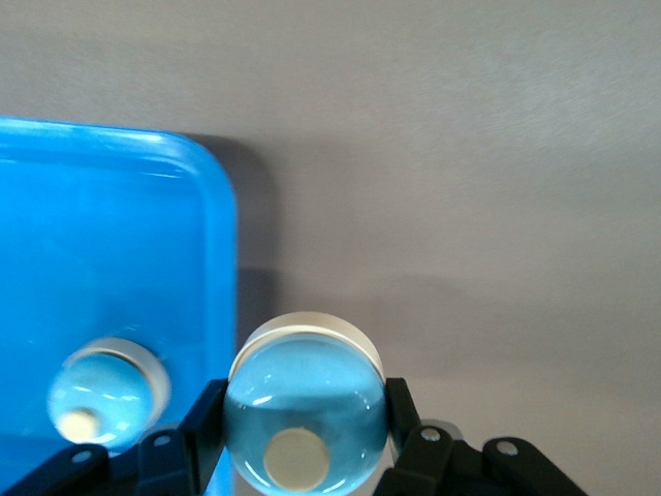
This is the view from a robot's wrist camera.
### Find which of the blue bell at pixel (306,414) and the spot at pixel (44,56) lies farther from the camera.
spot at pixel (44,56)

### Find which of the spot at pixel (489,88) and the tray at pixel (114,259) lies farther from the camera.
tray at pixel (114,259)

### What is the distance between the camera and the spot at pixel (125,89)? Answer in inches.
8.2

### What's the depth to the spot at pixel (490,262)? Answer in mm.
222

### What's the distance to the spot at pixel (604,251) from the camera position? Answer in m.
0.216

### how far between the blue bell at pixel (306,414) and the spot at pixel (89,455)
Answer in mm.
58

